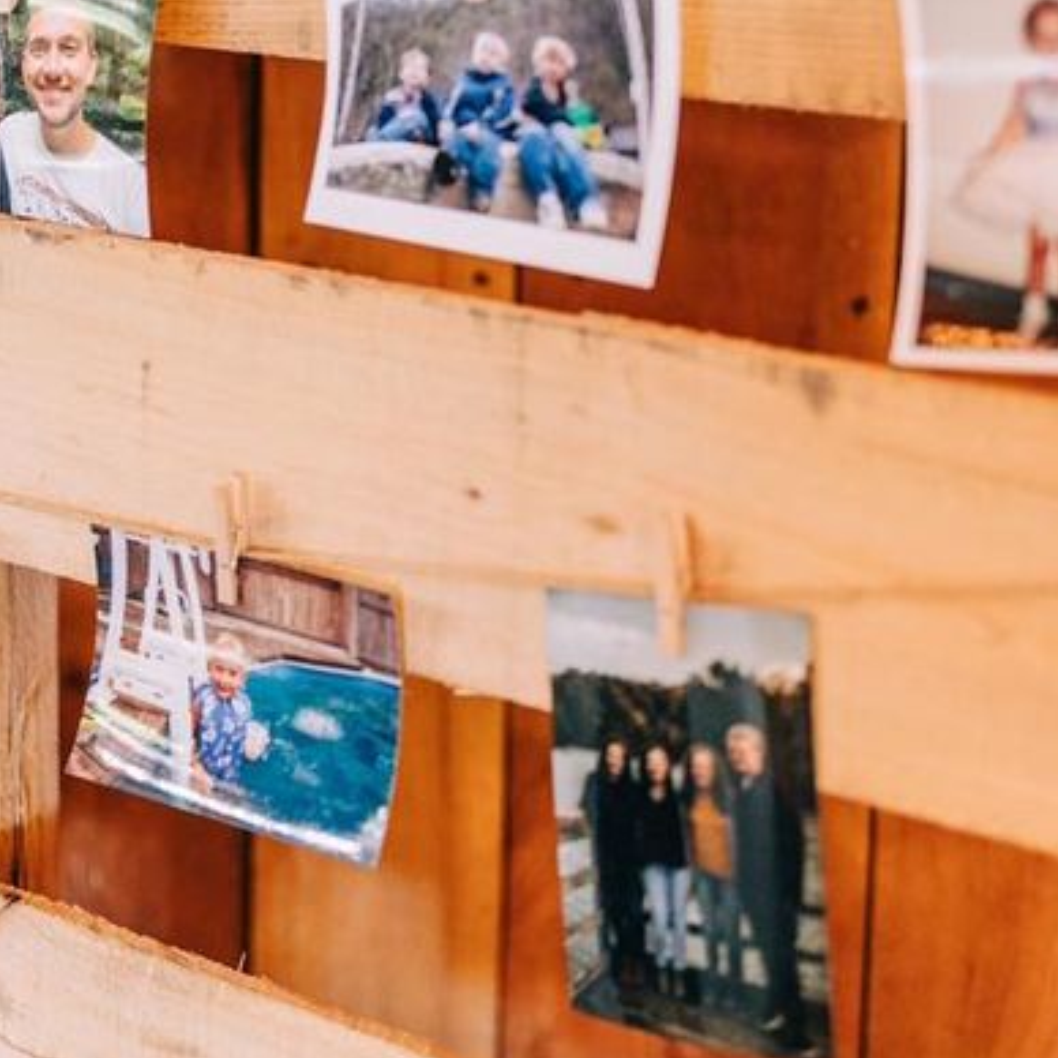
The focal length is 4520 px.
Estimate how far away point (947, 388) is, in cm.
142.5
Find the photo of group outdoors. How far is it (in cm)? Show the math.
Position in the image: (691, 824)
Opposite edges: (647, 601), (729, 1048)
Span in the image = √((729 − 647)² + (1048 − 601)²) = 454 px
True span ≈ 15.0 cm
Depth = focal length × true span / span in the image = 4520 × 15.0 / 454 = 149.3 cm
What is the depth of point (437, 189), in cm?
153.1
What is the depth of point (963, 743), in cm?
142.9
